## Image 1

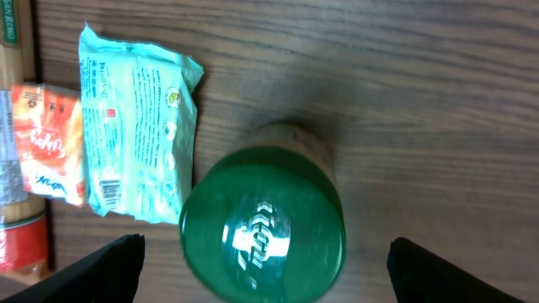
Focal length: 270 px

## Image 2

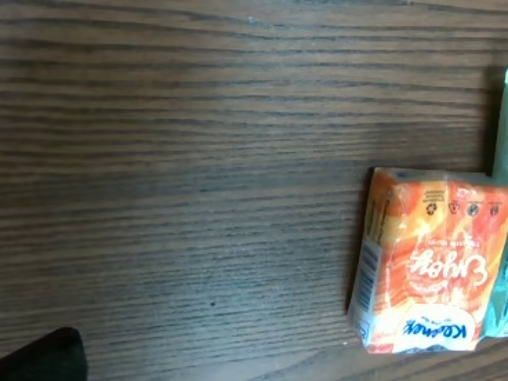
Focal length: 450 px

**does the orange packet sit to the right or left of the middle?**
Right

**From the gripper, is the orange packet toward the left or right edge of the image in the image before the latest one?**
Left

